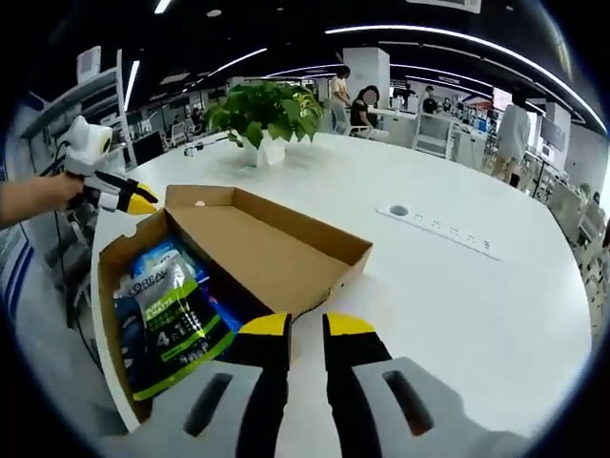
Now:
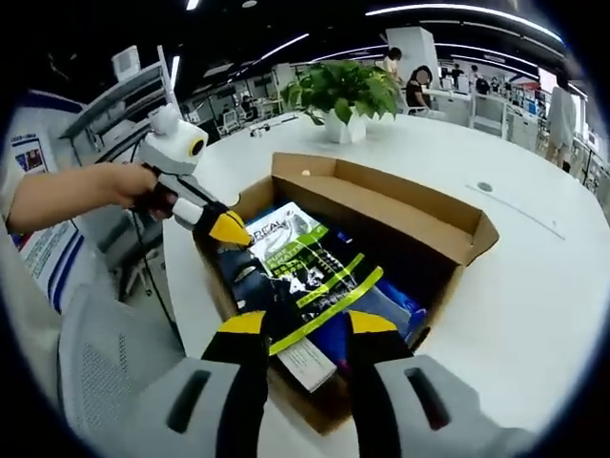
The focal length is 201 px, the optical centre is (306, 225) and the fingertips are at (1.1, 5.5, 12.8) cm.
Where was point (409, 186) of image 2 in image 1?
[297, 219]
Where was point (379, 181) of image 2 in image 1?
[271, 214]
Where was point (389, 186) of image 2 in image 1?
[279, 219]
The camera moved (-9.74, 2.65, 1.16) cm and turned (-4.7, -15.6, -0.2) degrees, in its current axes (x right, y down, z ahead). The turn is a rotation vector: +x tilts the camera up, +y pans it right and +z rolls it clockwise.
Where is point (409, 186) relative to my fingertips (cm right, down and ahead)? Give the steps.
Match in image 1: (297, 219)
Lens distortion: too large to triangulate
Depth by eye ≈ 28.7 cm
Right of the camera ≈ 16.5 cm
Down from the camera ≈ -6.2 cm
From the fingertips = (right, down, depth) − fingertips = (16.5, -6.2, 28.7) − (1.1, 5.5, 12.8) = (15.4, -11.7, 15.9) cm
If I closed now, would that point be between the fingertips? no
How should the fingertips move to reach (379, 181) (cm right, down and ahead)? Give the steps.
Match in image 1: (271, 214)
Lens distortion: too large to triangulate
Depth by eye ≈ 32.8 cm
Right of the camera ≈ 12.8 cm
Down from the camera ≈ -7.6 cm
From the fingertips = (right, down, depth) − fingertips = (12.8, -7.6, 32.8) − (1.1, 5.5, 12.8) = (11.7, -13.1, 20.0) cm
If I closed now, would that point be between the fingertips? no
